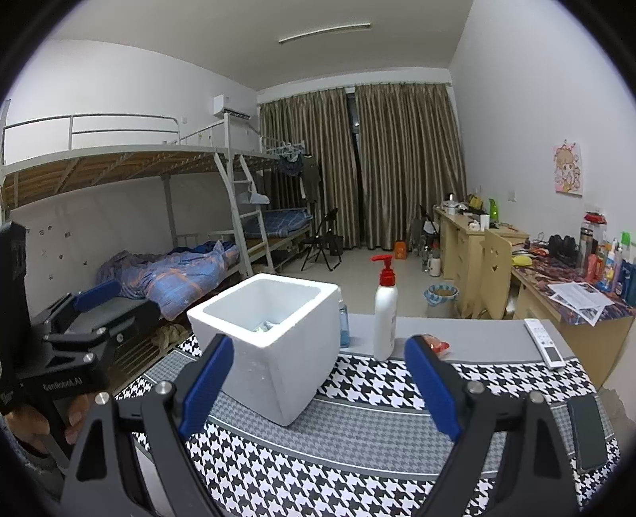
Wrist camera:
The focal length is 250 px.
- From the camera's point of view, is the point at x=470, y=408 more than 0.1 m away? True or false?
- False
- Camera distance of the point at x=433, y=148?
- ~3.08 m
- the point at x=472, y=253 vs the point at x=204, y=135, which is further away
- The point at x=204, y=135
